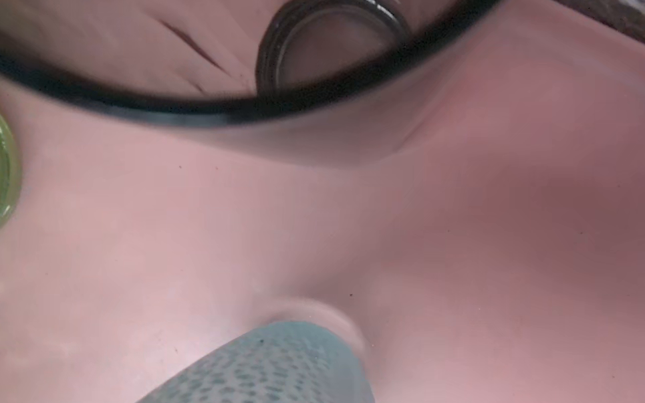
The depth of the point at (492,203) is 176 mm.
Judging by eye, the point at (452,174) is 178 mm from the camera.
Between the point at (545,268) and the point at (14,144), the one that lies farther from the camera is the point at (14,144).
In camera coordinates, the point at (579,42) has a depth of 169 mm.
Seen from the camera, the point at (79,180) lies at a depth of 201 mm.
Along the camera's viewing axis, the point at (422,160) is 180 mm out.
A string stretched from the point at (79,180) to the point at (422,160) would measure 136 mm.
